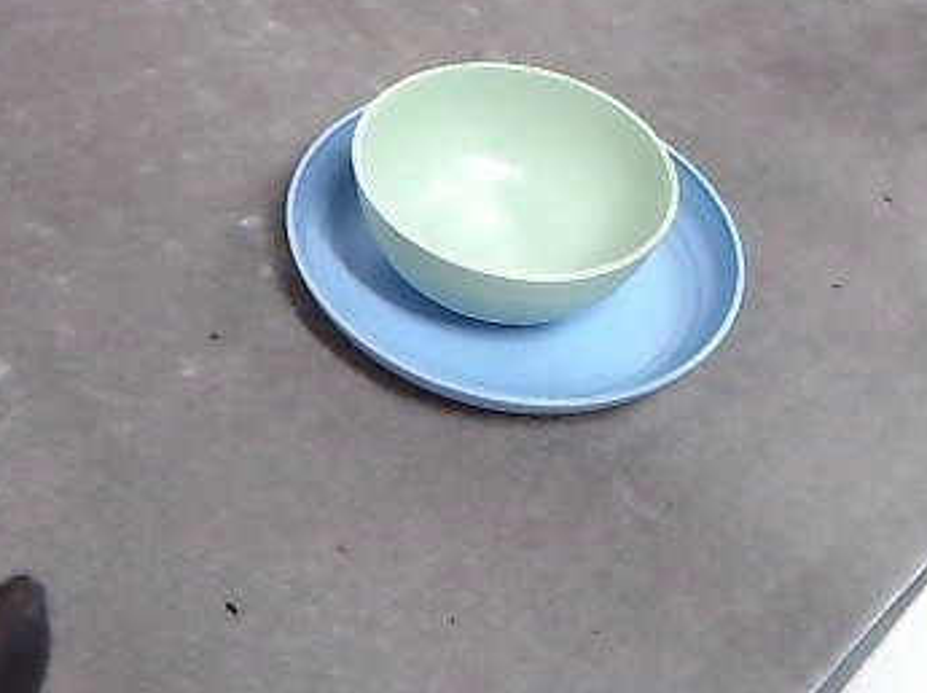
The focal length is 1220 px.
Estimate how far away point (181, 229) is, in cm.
52.6
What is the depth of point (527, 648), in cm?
41.6
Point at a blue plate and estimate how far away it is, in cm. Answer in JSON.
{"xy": [648, 334], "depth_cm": 51.6}
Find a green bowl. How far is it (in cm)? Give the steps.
Position in the image: (517, 189)
Opposite edges: (364, 119), (643, 258)
Span in pixels = √((643 - 364)² + (258 - 119)²) = 312 px
Physical span ≈ 13.0 cm
Depth = focal length · physical span / span in pixels = 1220 · 13.0 / 312 = 50.8 cm
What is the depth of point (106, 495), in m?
0.429
